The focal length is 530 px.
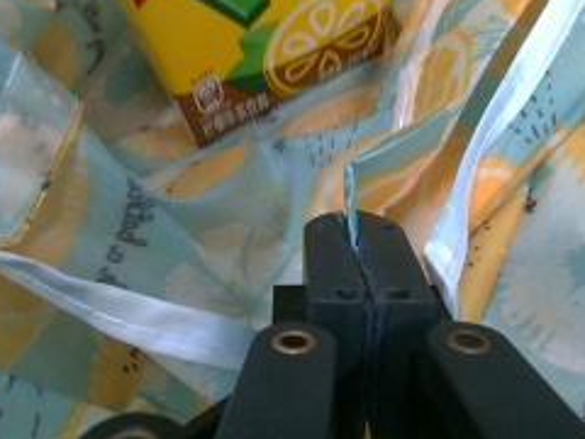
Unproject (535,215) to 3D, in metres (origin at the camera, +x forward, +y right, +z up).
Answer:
(0.115, 0.053, 0.001)

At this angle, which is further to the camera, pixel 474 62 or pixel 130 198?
pixel 130 198

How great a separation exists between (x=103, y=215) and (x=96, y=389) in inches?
1.69

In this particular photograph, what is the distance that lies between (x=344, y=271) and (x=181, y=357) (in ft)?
0.12

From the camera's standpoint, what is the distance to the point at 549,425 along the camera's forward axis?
56 mm

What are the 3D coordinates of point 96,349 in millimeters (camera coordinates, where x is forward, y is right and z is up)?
(114, -42, -28)

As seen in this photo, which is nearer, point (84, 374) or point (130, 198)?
point (84, 374)

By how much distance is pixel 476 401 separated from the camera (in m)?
0.06

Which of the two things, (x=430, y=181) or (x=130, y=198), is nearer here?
(x=430, y=181)

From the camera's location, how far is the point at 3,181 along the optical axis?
138 millimetres

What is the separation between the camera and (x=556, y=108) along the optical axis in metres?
0.11

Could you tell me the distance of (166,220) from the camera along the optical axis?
0.14 meters

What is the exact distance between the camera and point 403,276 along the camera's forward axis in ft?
0.28

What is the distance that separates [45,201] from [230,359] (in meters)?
0.07

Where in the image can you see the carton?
(264, 18)

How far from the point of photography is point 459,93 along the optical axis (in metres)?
0.11

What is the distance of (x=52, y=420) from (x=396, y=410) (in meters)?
0.07

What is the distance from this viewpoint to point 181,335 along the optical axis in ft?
0.33
